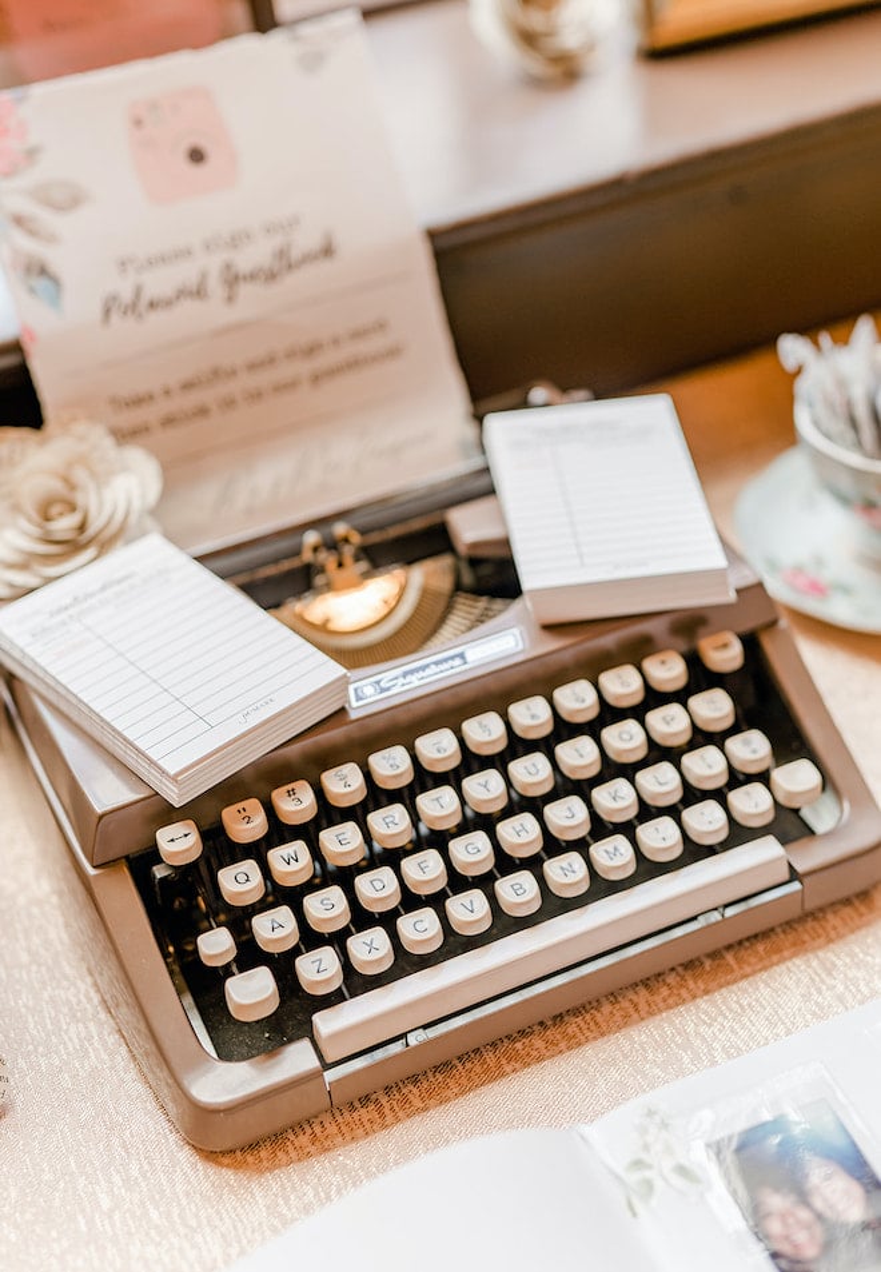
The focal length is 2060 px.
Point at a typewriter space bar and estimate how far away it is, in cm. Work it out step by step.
Position in the image: (549, 948)
Edge pixels: (317, 1040), (785, 856)
Apparent span = √((785 - 317)² + (1040 - 856)²) = 503 px
True span ≈ 18.0 cm
Distance from the camera = focal length · true span / apparent span = 2060 · 18.0 / 503 = 73.7 cm
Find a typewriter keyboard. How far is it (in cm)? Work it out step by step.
Position in the image: (483, 850)
Edge pixels: (168, 963), (798, 738)
Apparent span = √((798 - 168)² + (963 - 738)²) = 669 px
True span ≈ 24.6 cm
Distance from the camera = focal length · true span / apparent span = 2060 · 24.6 / 669 = 75.7 cm
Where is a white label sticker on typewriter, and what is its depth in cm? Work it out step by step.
Position in the image: (434, 669)
Edge pixels: (349, 700), (522, 637)
Apparent span = √((522 - 349)² + (700 - 637)²) = 184 px
True span ≈ 6.9 cm
Distance from the camera = focal length · true span / apparent span = 2060 · 6.9 / 184 = 77.2 cm
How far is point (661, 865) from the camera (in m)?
0.764
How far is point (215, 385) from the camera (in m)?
0.851
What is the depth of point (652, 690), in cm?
80.8
